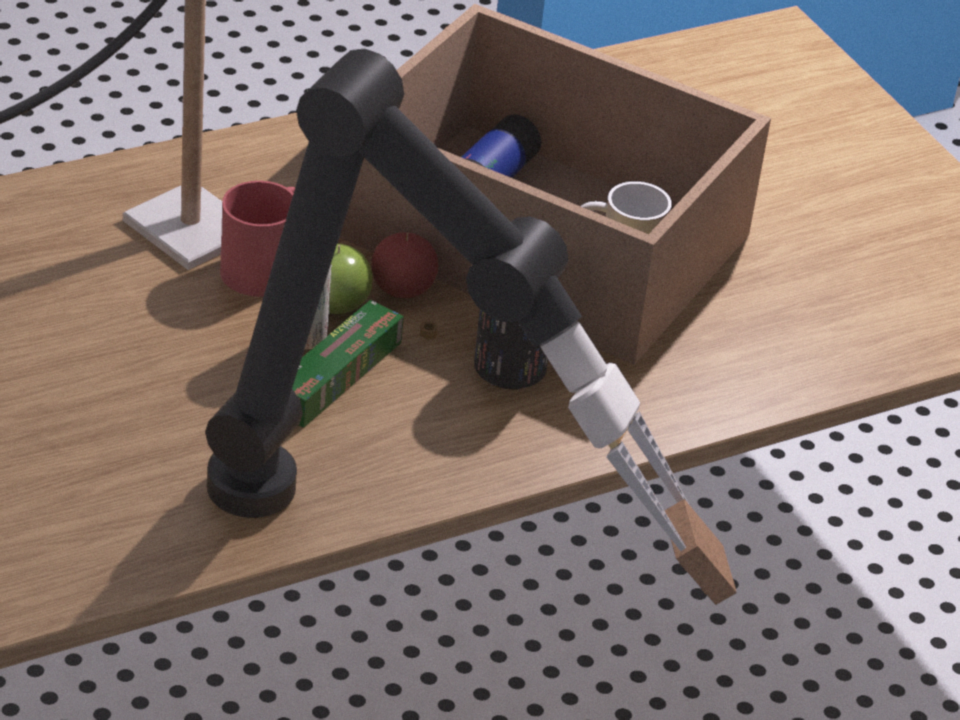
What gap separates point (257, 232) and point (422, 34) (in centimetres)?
188.1

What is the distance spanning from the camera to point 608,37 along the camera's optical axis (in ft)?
13.929

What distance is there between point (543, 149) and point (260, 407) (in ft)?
2.447

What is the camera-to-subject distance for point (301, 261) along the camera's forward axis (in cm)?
251.7

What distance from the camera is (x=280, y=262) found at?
253.4 cm

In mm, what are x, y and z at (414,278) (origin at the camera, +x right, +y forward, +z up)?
(-74, 2997, 92)

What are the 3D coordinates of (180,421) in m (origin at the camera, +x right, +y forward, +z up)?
(-0.321, 2.844, -0.066)

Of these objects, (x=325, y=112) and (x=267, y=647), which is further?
(x=267, y=647)

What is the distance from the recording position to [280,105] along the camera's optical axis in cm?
457.3

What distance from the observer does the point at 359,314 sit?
294.6 cm

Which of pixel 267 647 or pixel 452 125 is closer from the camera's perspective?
pixel 452 125

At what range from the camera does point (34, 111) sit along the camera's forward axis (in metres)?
4.496

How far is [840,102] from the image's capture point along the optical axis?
342.9 centimetres

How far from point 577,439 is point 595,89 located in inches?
20.02

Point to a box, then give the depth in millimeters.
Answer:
[345,357], 2887 millimeters

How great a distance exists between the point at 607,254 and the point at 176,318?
0.489m

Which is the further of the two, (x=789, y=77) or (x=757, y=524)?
(x=757, y=524)

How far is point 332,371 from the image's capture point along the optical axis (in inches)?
112.88
